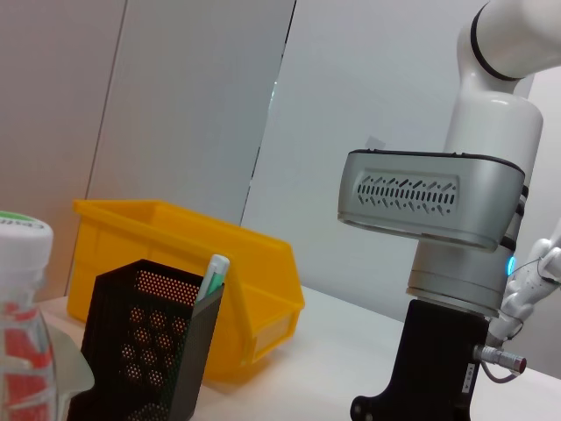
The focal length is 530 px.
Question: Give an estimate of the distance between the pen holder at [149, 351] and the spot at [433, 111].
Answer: 25.4in

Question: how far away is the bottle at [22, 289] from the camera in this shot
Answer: 6.9in

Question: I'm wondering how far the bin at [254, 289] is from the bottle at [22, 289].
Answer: 16.9in

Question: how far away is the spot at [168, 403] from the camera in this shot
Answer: 14.0in

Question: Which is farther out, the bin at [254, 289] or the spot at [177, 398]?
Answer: the bin at [254, 289]

